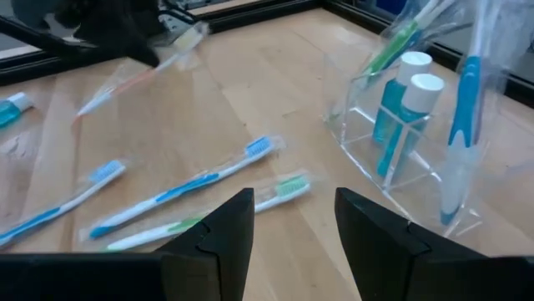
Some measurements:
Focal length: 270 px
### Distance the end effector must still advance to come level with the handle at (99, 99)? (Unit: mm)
299 millimetres

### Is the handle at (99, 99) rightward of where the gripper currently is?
No

